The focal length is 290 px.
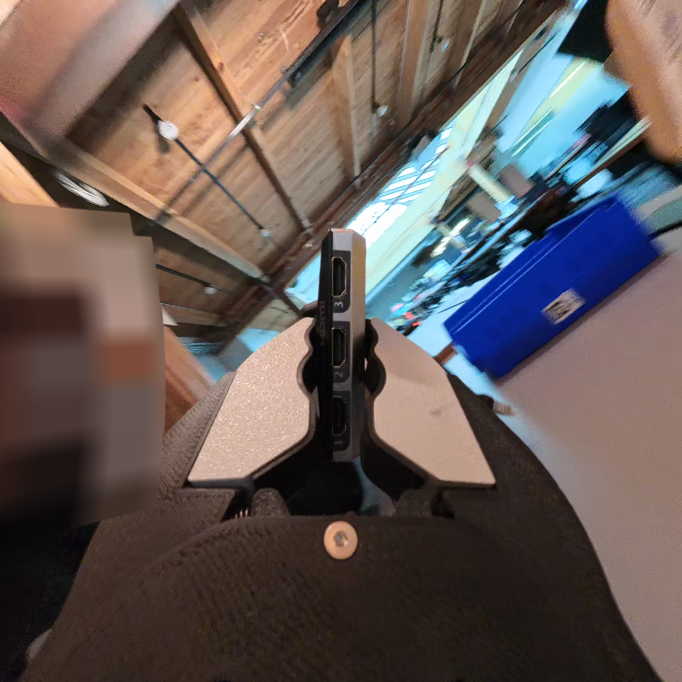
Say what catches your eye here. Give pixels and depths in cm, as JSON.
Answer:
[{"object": "bench", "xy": [590, 443], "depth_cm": 23.8}, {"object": "HDMI switch", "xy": [341, 347], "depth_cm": 11.4}]

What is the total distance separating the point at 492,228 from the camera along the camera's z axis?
4.18 m

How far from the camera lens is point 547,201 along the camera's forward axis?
3.07 meters

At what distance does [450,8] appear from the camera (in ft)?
12.88

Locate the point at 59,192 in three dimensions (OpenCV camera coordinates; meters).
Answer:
(-2.111, -1.115, 2.145)

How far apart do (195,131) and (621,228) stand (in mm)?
3385

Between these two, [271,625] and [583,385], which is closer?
[271,625]

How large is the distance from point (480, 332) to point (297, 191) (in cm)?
485.7

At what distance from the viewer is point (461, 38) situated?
4.46m

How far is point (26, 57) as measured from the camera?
119.2 centimetres

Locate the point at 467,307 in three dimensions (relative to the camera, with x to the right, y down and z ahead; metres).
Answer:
(0.279, -0.073, 0.630)

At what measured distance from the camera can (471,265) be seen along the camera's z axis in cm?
375.9

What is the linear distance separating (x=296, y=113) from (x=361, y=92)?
1191 mm

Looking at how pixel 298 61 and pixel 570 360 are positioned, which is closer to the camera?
pixel 570 360

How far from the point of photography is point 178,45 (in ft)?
6.88

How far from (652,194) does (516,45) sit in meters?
4.24

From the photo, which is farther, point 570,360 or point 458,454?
point 570,360

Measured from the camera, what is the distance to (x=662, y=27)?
29.7cm
